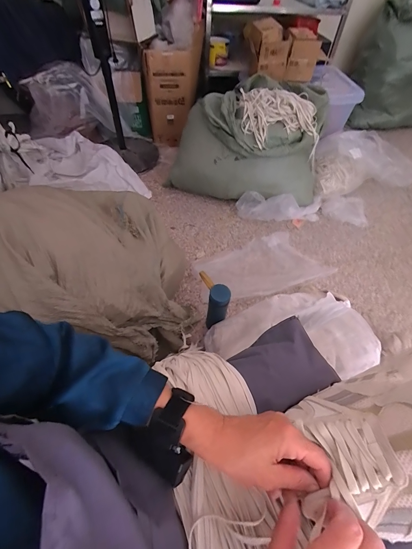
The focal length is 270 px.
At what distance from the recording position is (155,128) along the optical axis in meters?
1.47

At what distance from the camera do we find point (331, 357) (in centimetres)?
62.0

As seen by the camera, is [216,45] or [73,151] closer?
[216,45]

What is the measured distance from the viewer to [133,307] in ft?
2.12

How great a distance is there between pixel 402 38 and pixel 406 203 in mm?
876

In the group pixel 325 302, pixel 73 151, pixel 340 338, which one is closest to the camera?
pixel 340 338

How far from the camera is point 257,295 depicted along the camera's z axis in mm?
1013

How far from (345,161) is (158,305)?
1098 mm

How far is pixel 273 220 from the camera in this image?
1232 millimetres

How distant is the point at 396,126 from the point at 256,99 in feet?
4.55

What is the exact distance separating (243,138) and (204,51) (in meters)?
0.52

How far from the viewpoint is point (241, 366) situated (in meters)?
0.41

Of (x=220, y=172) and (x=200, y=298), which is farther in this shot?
(x=220, y=172)

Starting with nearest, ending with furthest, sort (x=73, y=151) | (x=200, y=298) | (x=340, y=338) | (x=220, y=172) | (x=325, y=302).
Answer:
(x=340, y=338) → (x=325, y=302) → (x=200, y=298) → (x=220, y=172) → (x=73, y=151)

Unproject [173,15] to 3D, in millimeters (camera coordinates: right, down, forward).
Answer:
(-141, -1105, 1143)

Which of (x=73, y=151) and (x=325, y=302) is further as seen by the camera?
(x=73, y=151)

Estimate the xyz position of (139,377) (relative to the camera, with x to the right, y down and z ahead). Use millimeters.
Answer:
(-75, 115, 301)

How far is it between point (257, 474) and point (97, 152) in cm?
141.3

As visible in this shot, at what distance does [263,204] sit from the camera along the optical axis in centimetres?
117.8

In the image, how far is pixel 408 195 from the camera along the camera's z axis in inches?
57.09

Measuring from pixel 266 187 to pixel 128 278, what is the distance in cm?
84.4

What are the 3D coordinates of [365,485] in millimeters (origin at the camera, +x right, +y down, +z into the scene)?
(148, 196, 248)

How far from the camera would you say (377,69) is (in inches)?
61.26
